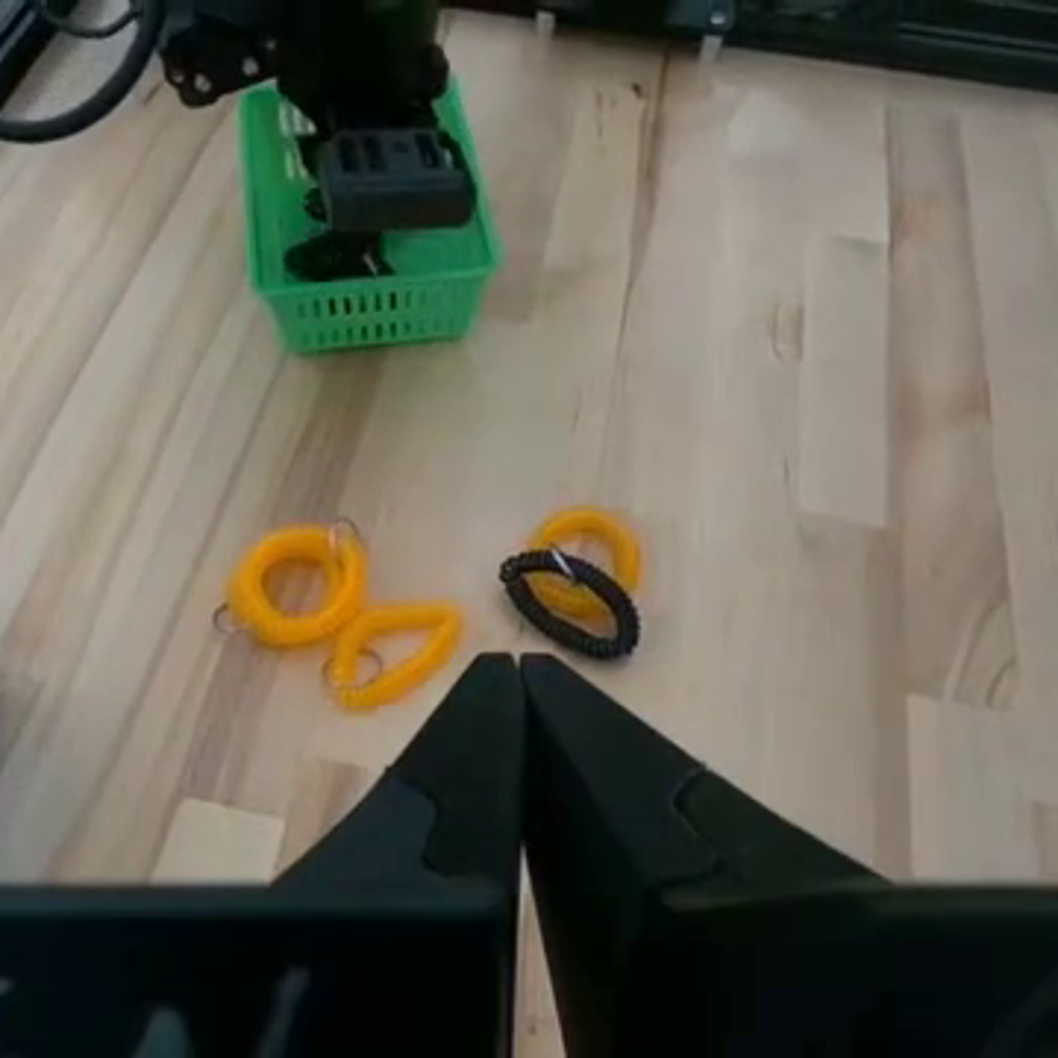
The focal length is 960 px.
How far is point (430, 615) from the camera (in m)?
0.396
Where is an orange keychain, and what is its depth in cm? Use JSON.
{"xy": [574, 524], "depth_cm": 42.2}
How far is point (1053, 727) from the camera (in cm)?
38.3
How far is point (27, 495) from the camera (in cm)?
43.3
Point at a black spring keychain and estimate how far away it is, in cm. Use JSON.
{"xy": [606, 648], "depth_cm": 38.8}
